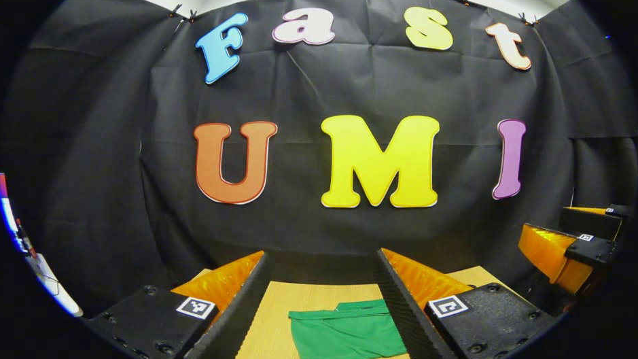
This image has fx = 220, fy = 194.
Less than 300 millimeters from the camera: is that where the point at <191, 200> is? (Y/N)
N
Please tell me the depth of the point at <229, 13> as seen from the camera. Give it in millimeters. Number only.
526
Find the depth of the point at <300, 113>. Give it in millimeters. Number only.
557
